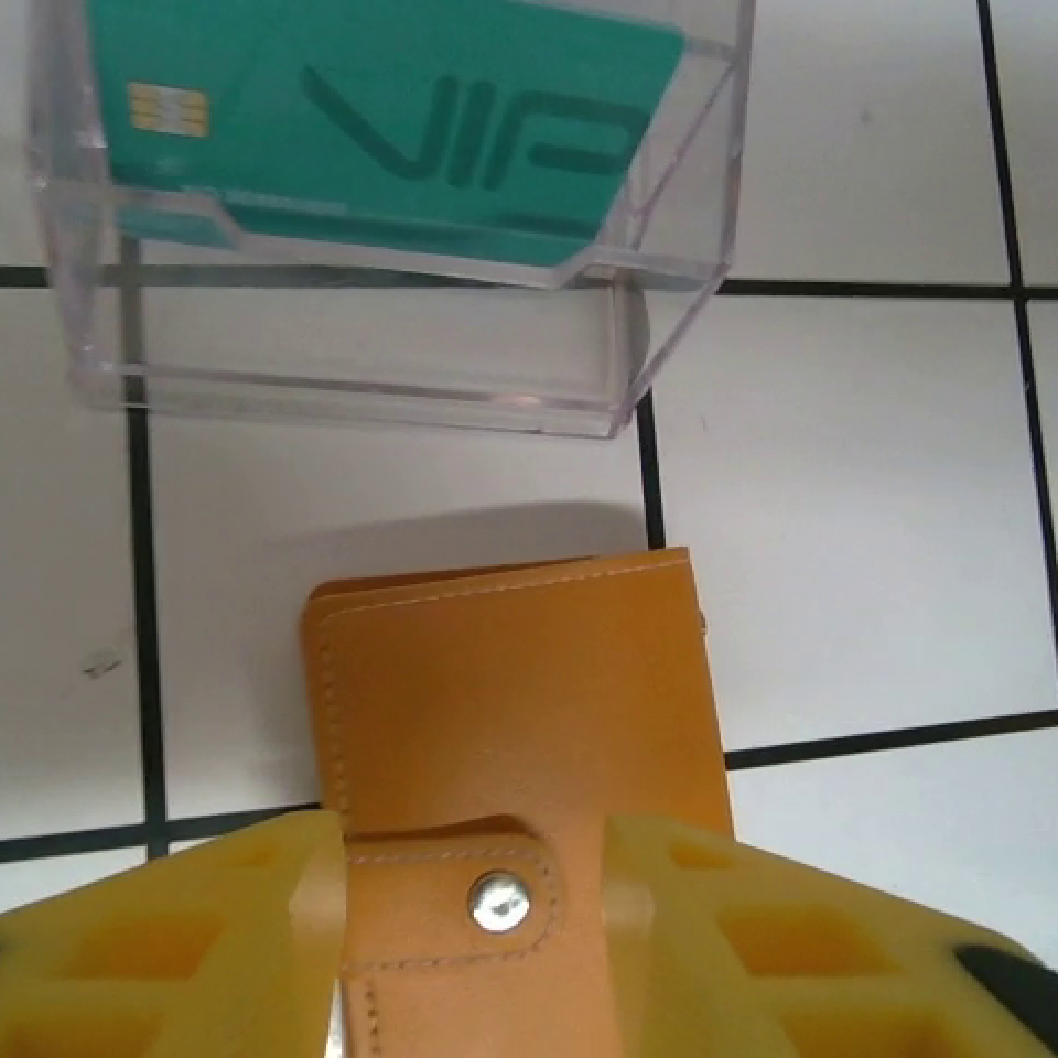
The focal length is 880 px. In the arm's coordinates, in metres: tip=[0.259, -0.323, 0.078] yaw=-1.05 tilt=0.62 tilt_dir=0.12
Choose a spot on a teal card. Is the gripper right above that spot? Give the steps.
Teal card: pixel (400, 122)
Spot straight below the gripper: (388, 773)
Gap right in the image ~ -0.002 m
Gap up in the image ~ 0.103 m
Image right, in the arm's axes = (cos(yaw), sin(yaw)) = (cos(-1.05), sin(-1.05)) = (0.498, -0.867)
Image up, in the arm's axes = (-sin(yaw), cos(yaw)) = (0.867, 0.498)
Move = gap right * image right + gap up * image up = -0.002 * (0.498, -0.867) + 0.103 * (0.867, 0.498) = (0.088, 0.053) m
Goal = tip + move = (0.259, -0.323) + (0.088, 0.053) = (0.347, -0.270) m
Length of the move = sqrt(0.088**2 + 0.053**2) = 0.103 m
Lined up (within 0.02 m)? 0.103 >= 0.02, so no
